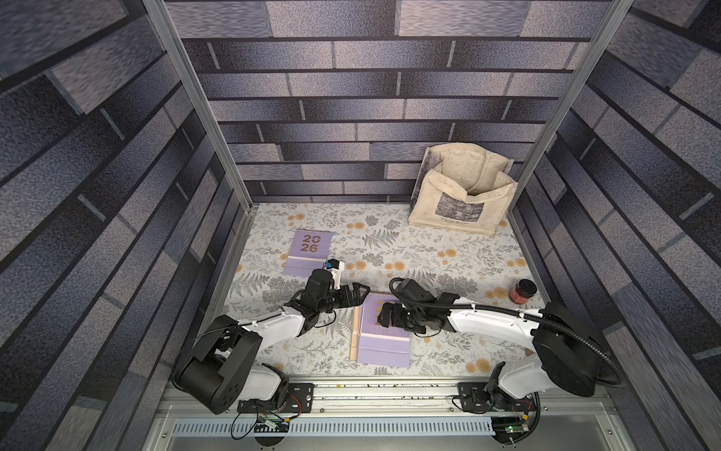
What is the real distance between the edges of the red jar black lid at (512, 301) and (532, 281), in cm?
9.4
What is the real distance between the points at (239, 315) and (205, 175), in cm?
50.0
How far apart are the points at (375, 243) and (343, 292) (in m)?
0.346
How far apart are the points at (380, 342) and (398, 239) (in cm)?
42.7
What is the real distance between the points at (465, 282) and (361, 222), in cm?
48.1
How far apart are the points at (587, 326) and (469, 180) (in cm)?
62.4
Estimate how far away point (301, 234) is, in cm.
111.5
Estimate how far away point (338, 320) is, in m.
0.900
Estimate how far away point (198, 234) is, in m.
0.910
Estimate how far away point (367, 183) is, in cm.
119.4
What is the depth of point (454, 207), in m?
1.048
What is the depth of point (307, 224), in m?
1.161
